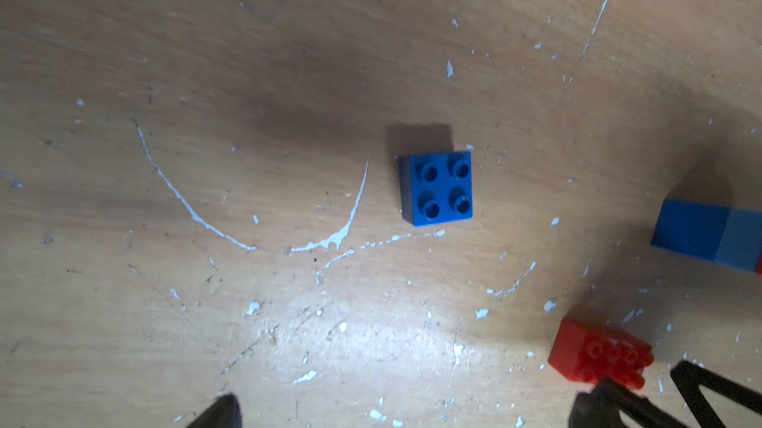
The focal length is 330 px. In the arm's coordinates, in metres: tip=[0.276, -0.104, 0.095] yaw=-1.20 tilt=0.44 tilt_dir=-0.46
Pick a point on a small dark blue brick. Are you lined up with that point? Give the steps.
Small dark blue brick: pixel (437, 190)
Spot straight below the gripper: (342, 292)
Error right in the picture ≈ 0.044 m
Error up in the picture ≈ 0.052 m
Picture right, in the arm's axes = (cos(yaw), sin(yaw)) = (cos(-1.20), sin(-1.20)) = (0.362, -0.932)
Picture up, in the arm's axes = (-sin(yaw), cos(yaw)) = (0.932, 0.362)
Move = error right × picture right + error up × picture up = 0.044 × (0.362, -0.932) + 0.052 × (0.932, 0.362) = (0.064, -0.022) m
Goal = tip + move = (0.276, -0.104) + (0.064, -0.022) = (0.340, -0.126) m
Distance to move = √(0.064² + (-0.022)²) = 0.068 m
Lined up (within 0.02 m)? 0.068 ≥ 0.02, so no
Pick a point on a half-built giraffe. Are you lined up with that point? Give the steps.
Half-built giraffe: pixel (755, 250)
Spot straight below the gripper: (342, 292)
Error right in the picture ≈ 0.215 m
Error up in the picture ≈ 0.020 m
Picture right, in the arm's axes = (cos(yaw), sin(yaw)) = (cos(-1.20), sin(-1.20)) = (0.362, -0.932)
Picture up, in the arm's axes = (-sin(yaw), cos(yaw)) = (0.932, 0.362)
Move = error right × picture right + error up × picture up = 0.215 × (0.362, -0.932) + 0.020 × (0.932, 0.362) = (0.096, -0.193) m
Goal = tip + move = (0.276, -0.104) + (0.096, -0.193) = (0.372, -0.297) m
Distance to move = √(0.096² + (-0.193)²) = 0.216 m
Lined up (within 0.02 m)? 0.216 ≥ 0.02, so no
